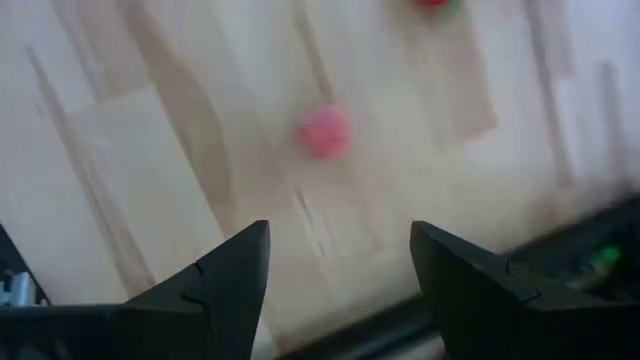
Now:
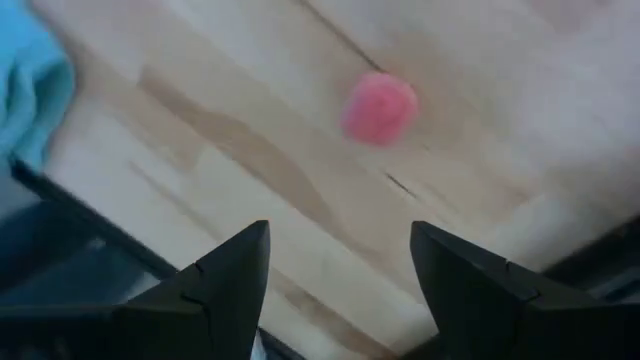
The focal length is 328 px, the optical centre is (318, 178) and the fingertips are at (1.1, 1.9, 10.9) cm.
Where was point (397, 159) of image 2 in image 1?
[317, 182]
